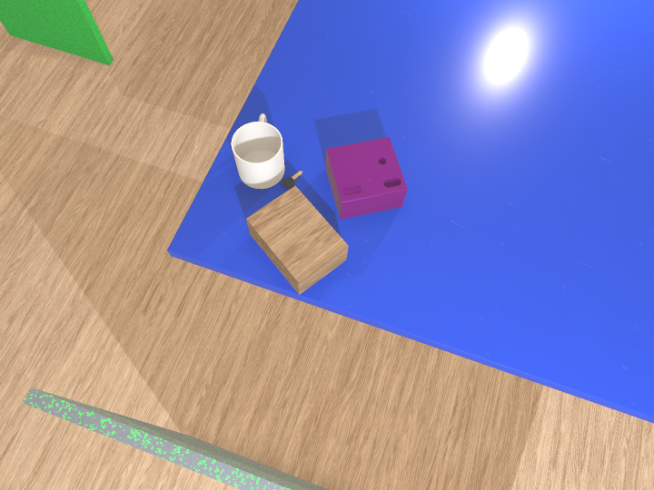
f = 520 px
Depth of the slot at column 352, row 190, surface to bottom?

4 millimetres

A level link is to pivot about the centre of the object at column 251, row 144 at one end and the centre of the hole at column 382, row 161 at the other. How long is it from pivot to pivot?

218 millimetres

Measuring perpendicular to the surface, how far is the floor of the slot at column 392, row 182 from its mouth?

10 millimetres

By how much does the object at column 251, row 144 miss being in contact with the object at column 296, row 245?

54 millimetres

